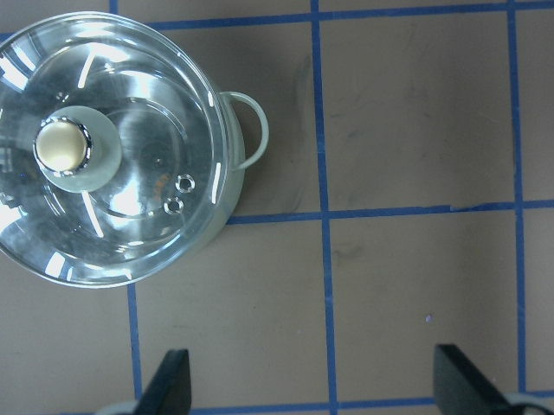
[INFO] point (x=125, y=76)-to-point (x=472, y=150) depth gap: 92 millimetres
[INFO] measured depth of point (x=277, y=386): 499 millimetres
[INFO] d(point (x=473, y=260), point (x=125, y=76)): 443 millimetres
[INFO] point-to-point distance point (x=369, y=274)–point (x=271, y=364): 165 millimetres
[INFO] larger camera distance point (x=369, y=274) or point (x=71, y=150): point (x=369, y=274)
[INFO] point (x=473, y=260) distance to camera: 489 millimetres
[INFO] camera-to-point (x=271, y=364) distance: 498 millimetres
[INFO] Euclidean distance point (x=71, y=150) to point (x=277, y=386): 369 millimetres
